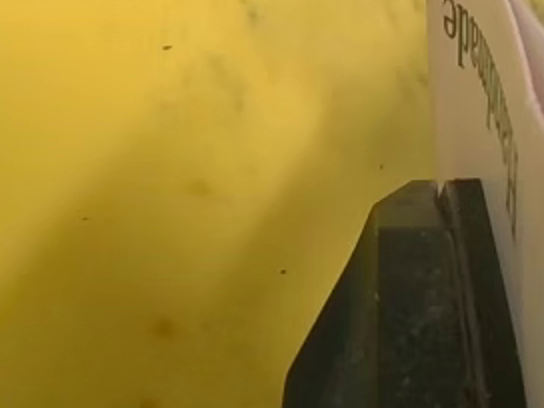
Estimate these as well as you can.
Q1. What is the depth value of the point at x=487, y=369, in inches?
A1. Maybe 2.4 in.

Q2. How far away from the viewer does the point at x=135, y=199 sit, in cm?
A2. Around 15.3 cm.

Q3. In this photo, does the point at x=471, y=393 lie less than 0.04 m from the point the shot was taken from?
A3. No.

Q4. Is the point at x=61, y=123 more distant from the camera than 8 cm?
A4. Yes.

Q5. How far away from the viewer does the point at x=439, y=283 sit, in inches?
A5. Maybe 2.7 in.

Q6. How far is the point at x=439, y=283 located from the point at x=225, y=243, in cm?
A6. Around 9.4 cm.

